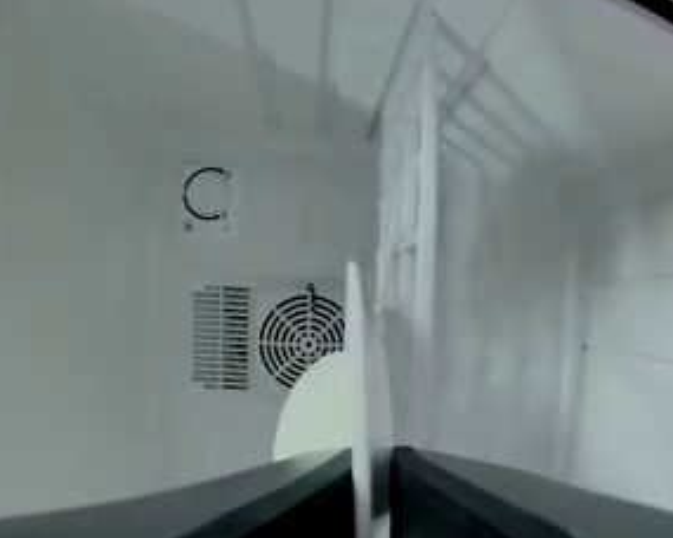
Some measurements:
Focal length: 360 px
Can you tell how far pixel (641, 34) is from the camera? Roughly 12.1 centimeters from the viewpoint.
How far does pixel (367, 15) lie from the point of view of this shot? I'd say 14.8 centimeters.
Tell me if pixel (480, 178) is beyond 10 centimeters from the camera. yes
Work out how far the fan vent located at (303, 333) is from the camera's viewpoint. Its depth is about 29.2 centimeters.
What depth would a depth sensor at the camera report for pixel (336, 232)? 30.0 centimeters from the camera.
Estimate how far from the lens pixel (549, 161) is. Close to 26.9 centimeters.
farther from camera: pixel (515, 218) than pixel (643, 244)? yes
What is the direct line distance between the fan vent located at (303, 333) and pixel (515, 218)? roughly 21.6 centimeters
